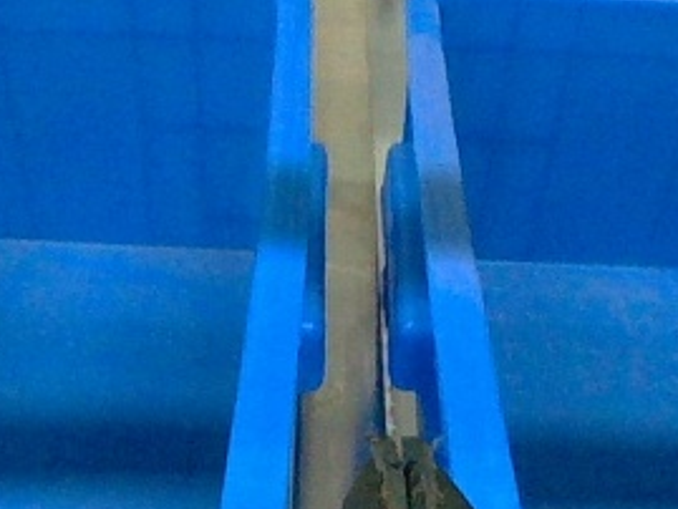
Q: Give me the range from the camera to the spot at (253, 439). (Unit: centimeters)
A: Roughly 24.2 centimeters.
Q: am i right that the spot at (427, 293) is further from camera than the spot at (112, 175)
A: No.
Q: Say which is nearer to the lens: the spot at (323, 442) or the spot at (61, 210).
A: The spot at (323, 442).
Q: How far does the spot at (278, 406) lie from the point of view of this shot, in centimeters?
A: Roughly 25.2 centimeters.
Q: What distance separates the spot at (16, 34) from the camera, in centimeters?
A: Roughly 45.2 centimeters.
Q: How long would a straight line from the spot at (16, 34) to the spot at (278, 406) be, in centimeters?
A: Roughly 27.6 centimeters.
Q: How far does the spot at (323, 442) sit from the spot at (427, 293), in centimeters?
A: Roughly 14.8 centimeters.
